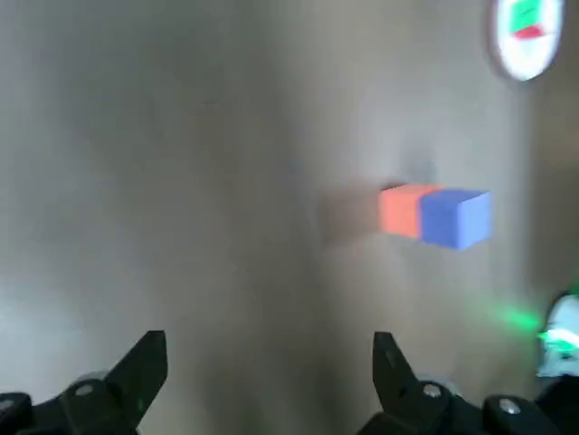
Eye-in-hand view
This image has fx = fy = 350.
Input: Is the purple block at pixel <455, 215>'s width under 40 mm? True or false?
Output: False
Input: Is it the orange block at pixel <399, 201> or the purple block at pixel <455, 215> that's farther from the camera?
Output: The orange block
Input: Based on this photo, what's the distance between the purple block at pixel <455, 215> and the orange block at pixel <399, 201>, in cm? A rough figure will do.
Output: 9 cm
